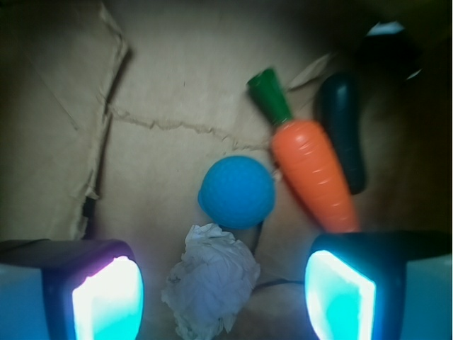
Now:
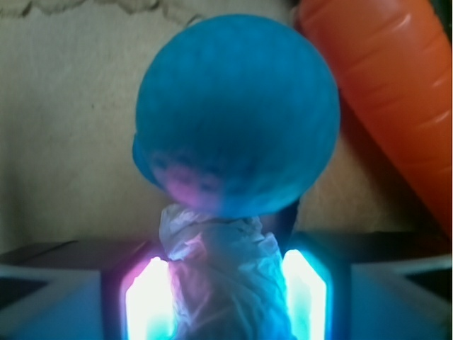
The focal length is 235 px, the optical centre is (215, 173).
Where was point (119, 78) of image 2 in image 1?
[190, 160]
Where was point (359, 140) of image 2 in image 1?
[298, 197]
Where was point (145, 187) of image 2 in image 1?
[195, 208]
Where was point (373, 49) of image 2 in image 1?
[294, 167]
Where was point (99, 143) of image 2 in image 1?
[178, 187]
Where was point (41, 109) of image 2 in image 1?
[155, 170]
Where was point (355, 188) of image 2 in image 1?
[294, 220]
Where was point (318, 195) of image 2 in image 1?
[274, 221]
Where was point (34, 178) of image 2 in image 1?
[148, 199]
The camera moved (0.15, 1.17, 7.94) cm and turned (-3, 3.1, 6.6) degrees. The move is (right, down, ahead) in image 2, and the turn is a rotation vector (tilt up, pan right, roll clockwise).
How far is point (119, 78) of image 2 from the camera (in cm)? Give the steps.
In image 1: (190, 160)
Lens distortion: small
Without the rotation = (190, 160) rotated by (3, -3.1, -6.6) degrees = (175, 151)
Shift in y = 151 - 78 = 73 px
Pixels from centre = 151 - 173 = -22 px
Depth = (focal length · move down - pixels from centre · move ahead) / shift = (235 · 1.17 - (-22) · 7.94) / 73 = (274.95 - (-174.68)) / 73 = 449.63 / 73 = 6.2 cm
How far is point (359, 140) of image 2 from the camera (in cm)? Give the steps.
In image 1: (298, 197)
Lens distortion: too large to triangulate
Depth by eye ≈ 6.8 cm
